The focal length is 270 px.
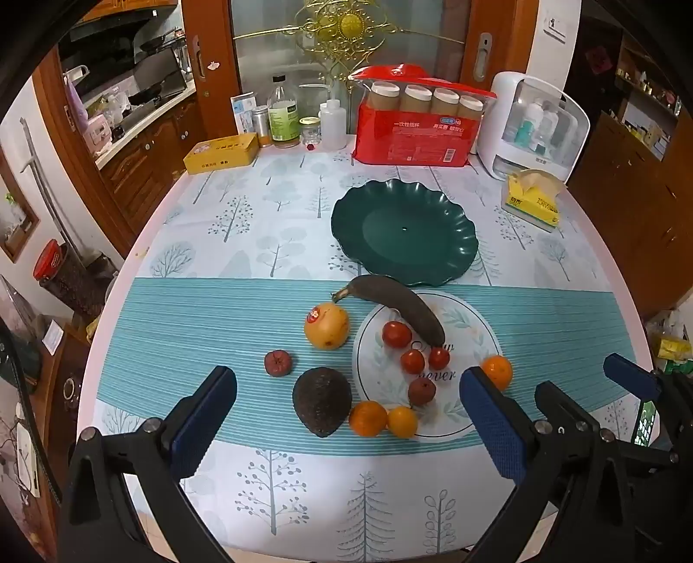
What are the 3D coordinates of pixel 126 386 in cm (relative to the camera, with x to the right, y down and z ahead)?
(-31.9, 13.5, 27.3)

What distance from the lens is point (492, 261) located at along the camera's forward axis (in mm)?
403

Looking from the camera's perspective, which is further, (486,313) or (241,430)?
(486,313)

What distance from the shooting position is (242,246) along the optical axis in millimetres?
412

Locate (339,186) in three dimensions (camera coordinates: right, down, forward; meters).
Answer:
(-0.010, -0.215, 0.503)

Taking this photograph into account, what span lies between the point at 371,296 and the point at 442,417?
0.176m

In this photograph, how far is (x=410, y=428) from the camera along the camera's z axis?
0.814ft

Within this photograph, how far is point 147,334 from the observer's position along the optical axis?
32.0 cm

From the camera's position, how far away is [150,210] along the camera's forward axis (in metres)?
1.196

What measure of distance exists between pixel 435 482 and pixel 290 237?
15.99 inches

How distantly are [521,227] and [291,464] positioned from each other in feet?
1.906

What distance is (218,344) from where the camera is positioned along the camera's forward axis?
12.55 inches

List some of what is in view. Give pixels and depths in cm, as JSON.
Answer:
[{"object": "yellow tin", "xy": [221, 152], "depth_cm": 52.2}, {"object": "dark green scalloped plate", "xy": [405, 231], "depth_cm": 42.4}, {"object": "brown banana", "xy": [401, 297], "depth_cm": 32.7}, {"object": "white storage box", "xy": [535, 125], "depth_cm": 45.1}, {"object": "sticker", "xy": [313, 315], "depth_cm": 29.2}, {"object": "yellow tissue pack", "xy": [530, 201], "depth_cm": 43.4}]

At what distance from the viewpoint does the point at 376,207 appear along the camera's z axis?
1.496ft

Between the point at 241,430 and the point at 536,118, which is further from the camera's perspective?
the point at 536,118

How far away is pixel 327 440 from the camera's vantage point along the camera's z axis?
26.1 centimetres

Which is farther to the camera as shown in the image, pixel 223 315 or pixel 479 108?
pixel 479 108

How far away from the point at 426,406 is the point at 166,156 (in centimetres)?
189.3
